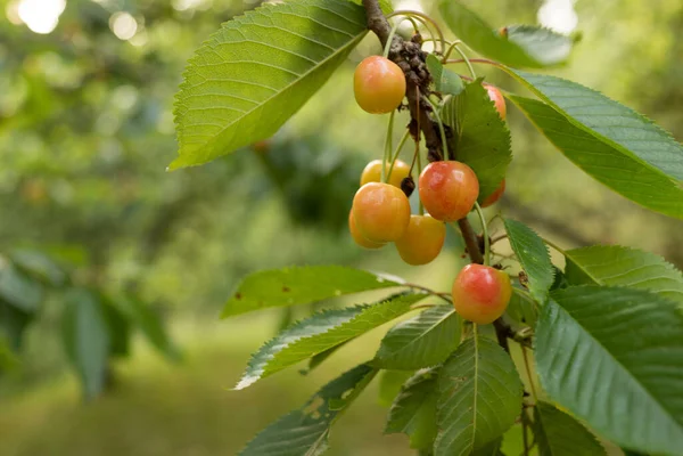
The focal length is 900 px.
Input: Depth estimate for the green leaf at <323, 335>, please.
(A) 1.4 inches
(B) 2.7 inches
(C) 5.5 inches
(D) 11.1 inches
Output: D
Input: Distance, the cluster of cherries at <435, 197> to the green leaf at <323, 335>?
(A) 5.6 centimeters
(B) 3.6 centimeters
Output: A
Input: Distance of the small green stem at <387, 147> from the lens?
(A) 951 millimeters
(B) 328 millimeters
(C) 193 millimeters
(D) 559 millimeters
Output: B
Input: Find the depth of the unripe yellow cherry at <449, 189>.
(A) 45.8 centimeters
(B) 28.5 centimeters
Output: B
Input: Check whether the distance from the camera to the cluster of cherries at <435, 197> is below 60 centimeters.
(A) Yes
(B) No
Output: A
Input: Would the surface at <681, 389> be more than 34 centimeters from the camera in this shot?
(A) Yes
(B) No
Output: B
